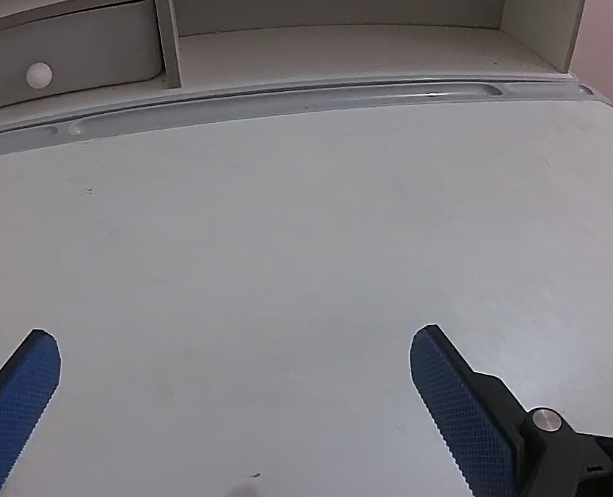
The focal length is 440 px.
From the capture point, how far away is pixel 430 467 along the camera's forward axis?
0.556 feet

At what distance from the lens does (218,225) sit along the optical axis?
25.8 cm

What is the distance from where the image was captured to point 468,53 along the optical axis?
477 millimetres

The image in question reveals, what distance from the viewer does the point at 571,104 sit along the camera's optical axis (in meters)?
0.412

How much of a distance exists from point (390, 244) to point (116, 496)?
0.645 feet

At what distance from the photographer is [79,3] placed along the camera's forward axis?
28.9 cm

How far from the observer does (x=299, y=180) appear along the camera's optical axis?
0.953ft

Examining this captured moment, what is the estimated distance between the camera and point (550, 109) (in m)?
0.397

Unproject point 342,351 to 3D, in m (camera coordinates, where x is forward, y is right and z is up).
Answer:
(0.208, 0.019, -0.050)

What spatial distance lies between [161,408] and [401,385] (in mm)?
111

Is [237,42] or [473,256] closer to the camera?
[473,256]

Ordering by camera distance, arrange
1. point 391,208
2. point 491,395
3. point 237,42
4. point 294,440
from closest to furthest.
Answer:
point 491,395 < point 294,440 < point 391,208 < point 237,42

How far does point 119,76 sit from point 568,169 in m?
0.418

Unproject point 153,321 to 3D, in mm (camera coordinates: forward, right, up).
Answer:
(210, -77, -38)

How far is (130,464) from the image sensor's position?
0.159 meters

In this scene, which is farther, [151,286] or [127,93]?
[127,93]

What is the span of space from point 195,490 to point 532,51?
0.631 metres

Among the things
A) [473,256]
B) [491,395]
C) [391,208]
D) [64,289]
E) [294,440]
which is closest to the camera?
[491,395]

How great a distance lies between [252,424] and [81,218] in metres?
0.173

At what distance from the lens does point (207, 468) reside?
0.163 metres

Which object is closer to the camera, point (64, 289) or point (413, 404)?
point (413, 404)

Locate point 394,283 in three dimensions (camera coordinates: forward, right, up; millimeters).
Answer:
(237, 49, -20)

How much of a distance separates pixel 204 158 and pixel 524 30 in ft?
1.673
